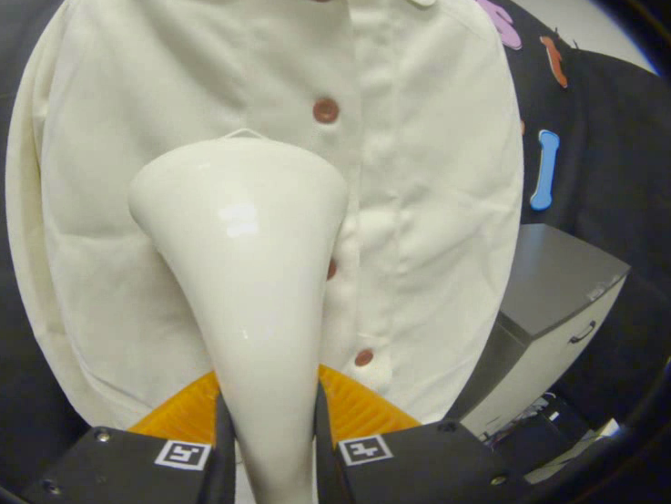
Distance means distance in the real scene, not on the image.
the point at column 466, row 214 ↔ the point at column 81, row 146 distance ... 25.1 centimetres.
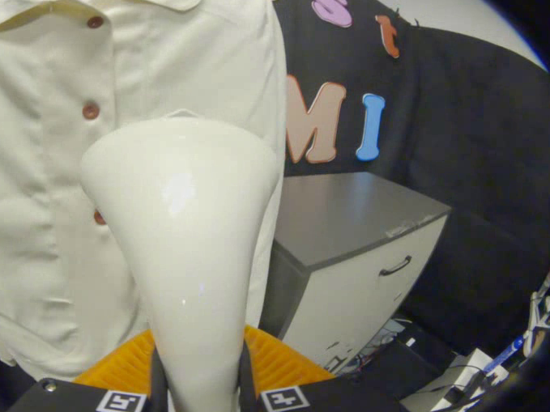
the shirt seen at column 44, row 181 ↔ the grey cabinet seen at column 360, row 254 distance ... 38.4 centimetres.
